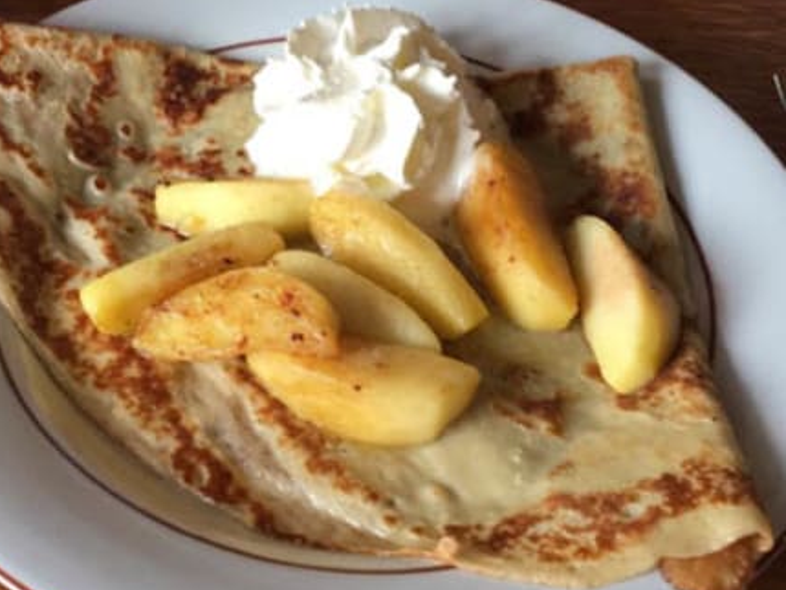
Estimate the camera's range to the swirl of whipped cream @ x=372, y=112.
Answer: 65.2 cm
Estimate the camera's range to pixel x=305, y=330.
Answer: 58.7 cm
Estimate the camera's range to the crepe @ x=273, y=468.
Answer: 59.4 cm
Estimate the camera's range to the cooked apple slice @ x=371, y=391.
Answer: 58.5 cm
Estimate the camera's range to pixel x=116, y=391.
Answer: 60.4 cm
